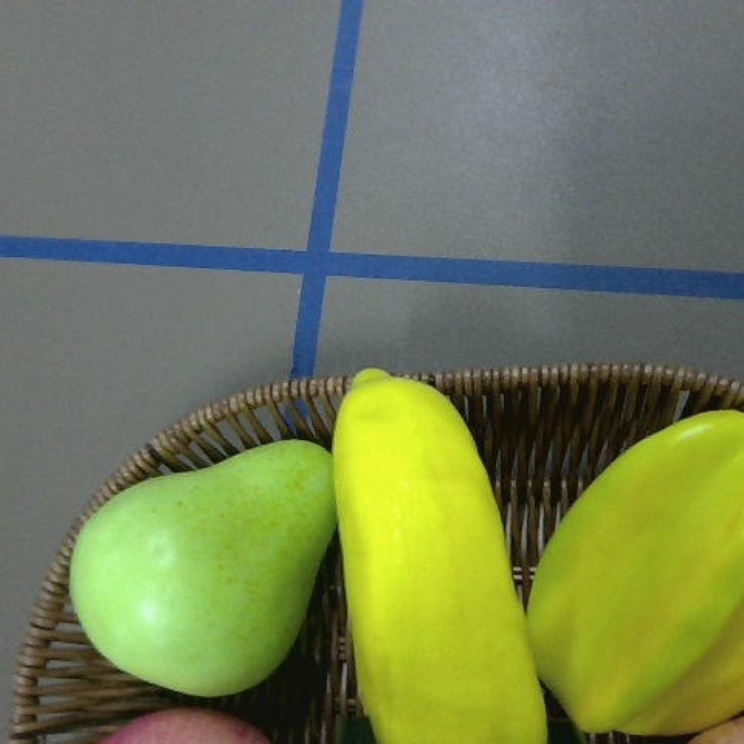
Could you work out the distance between the green pear at (196, 575) and the ridged yellow-green star fruit at (690, 575)? Give it in inches. Digits only.
5.3
How far should the jaws open to grab the green pear? Give it in inches. Digits only.
3.0
